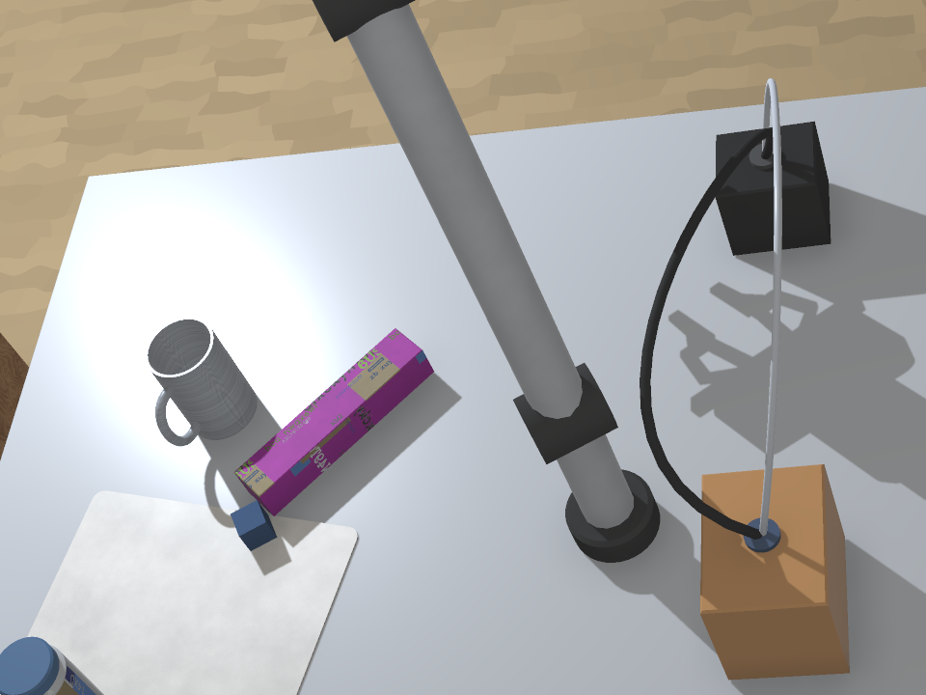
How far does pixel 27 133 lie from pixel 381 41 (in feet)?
6.922

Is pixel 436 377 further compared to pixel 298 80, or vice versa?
pixel 298 80

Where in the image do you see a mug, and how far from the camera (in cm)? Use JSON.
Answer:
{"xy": [201, 388], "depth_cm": 181.3}

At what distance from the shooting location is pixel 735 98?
280.4 cm

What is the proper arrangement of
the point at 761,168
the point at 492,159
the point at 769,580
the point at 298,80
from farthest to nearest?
the point at 298,80
the point at 492,159
the point at 761,168
the point at 769,580

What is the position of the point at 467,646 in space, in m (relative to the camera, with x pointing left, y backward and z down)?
(-0.004, -1.659, 0.259)

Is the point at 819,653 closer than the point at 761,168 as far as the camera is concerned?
Yes

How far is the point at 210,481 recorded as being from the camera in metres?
1.851

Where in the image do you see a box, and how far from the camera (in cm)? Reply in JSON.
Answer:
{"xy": [334, 422], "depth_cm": 179.6}

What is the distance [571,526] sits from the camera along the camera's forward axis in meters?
1.658

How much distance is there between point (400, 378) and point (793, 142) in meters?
0.427

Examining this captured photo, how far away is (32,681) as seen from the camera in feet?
5.220

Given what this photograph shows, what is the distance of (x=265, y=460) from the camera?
1794 millimetres

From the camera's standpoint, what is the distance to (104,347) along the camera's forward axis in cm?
199.8

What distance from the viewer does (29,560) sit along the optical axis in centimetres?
186.2

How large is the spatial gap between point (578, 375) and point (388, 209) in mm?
529

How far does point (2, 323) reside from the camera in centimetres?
299.0

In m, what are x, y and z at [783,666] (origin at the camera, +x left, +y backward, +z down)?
(-0.257, -1.537, 0.256)

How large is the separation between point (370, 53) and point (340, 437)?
0.615m
